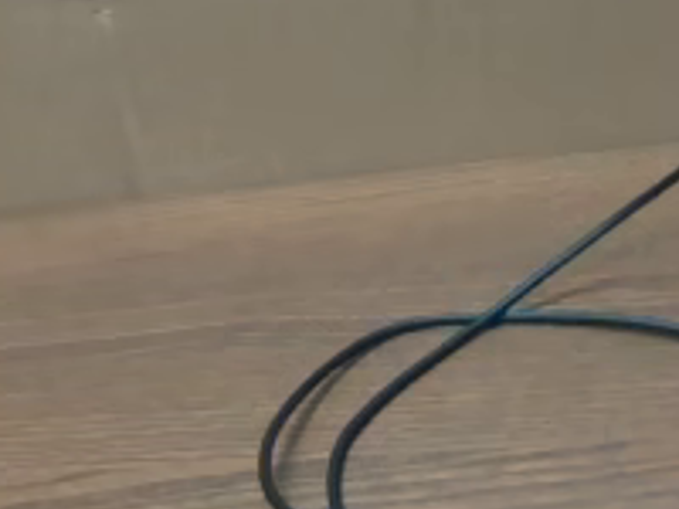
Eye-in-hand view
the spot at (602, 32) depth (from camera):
60.4 centimeters
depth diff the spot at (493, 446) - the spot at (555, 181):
-18.9 centimeters
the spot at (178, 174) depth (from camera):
65.0 centimeters
